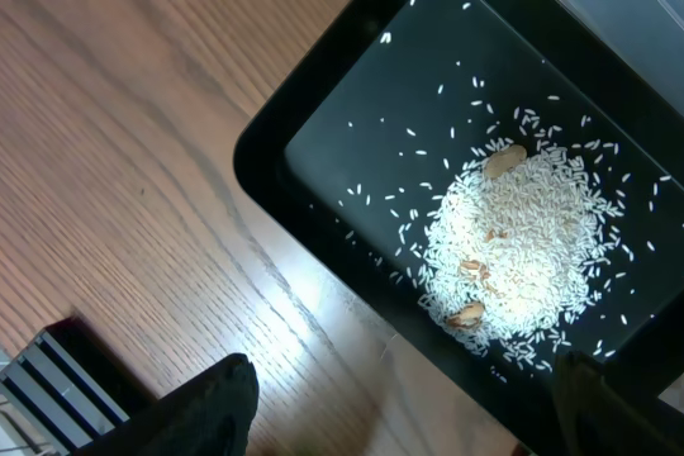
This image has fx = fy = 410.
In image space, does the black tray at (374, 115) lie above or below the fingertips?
above
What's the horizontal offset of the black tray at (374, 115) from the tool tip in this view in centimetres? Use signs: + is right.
-1.7
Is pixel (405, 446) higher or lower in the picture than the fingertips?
lower
